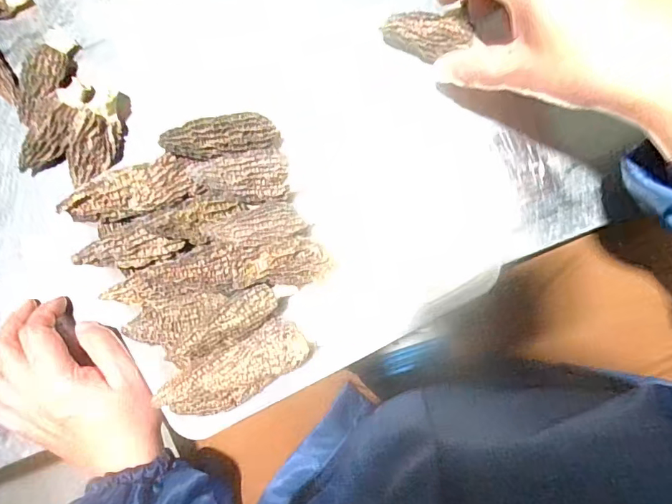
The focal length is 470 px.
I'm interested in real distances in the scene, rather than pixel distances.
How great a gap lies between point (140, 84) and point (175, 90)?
2.8cm

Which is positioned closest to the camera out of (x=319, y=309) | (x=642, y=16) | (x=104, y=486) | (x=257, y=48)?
(x=642, y=16)

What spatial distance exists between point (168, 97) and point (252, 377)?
24.5cm

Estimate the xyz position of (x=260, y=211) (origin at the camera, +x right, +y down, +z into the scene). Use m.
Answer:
(-0.051, -0.026, 0.318)

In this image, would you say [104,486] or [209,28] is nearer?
[104,486]

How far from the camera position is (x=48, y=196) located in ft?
1.29

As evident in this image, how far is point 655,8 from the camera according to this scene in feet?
0.80

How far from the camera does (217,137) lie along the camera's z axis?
315 millimetres

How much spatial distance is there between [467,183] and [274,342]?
0.774ft

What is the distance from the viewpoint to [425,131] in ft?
1.47

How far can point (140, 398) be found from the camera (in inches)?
13.10

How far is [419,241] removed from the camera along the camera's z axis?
43.1 centimetres

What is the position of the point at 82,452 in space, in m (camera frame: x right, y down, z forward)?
(-0.182, 0.143, 0.316)

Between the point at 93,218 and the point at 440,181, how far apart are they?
29.1 cm

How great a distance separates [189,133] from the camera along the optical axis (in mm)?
307

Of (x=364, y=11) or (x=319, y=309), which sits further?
(x=364, y=11)

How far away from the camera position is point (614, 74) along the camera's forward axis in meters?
0.26

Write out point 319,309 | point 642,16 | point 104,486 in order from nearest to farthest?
point 642,16
point 104,486
point 319,309

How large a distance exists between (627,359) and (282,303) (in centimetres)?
27.3

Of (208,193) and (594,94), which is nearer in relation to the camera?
(594,94)

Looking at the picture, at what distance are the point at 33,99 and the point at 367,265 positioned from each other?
0.29 meters

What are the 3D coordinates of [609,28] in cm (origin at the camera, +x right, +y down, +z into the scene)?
(13.5, -10.9, 25.4)

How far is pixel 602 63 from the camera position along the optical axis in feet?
0.86
